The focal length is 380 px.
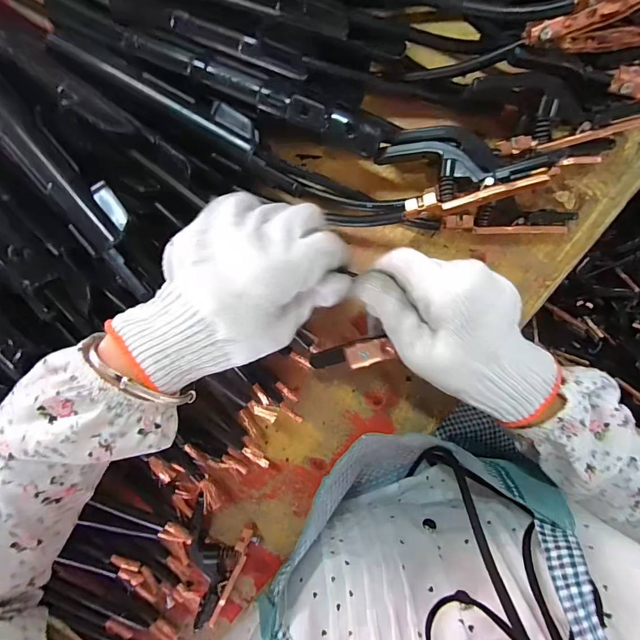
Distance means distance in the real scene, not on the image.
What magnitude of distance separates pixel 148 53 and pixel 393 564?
0.385 metres

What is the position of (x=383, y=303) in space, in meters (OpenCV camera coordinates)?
(0.038, -0.010, 0.231)

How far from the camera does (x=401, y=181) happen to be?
12.77 inches

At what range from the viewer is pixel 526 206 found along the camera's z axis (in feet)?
1.014

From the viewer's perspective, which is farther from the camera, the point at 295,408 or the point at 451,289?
the point at 295,408

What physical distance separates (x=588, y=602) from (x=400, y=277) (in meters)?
0.181

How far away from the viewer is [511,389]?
0.227 m

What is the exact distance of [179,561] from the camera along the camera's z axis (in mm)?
350

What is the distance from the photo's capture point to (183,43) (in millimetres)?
280

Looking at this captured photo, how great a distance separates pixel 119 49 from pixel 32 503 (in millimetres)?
303

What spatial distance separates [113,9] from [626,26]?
0.366m

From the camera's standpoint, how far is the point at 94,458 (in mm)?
201

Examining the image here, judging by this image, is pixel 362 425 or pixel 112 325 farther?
pixel 362 425

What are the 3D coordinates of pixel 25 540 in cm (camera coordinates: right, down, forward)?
(-15.4, 11.6, 20.4)

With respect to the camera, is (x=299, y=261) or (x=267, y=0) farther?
(x=267, y=0)

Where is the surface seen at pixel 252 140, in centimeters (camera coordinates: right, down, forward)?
(-4.9, -13.1, 28.4)

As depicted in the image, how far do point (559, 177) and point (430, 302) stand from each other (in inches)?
7.75

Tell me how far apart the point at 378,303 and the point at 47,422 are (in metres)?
0.189

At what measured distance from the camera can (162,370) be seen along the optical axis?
0.694ft

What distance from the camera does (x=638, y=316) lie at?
1.649 feet

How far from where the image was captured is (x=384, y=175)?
326mm
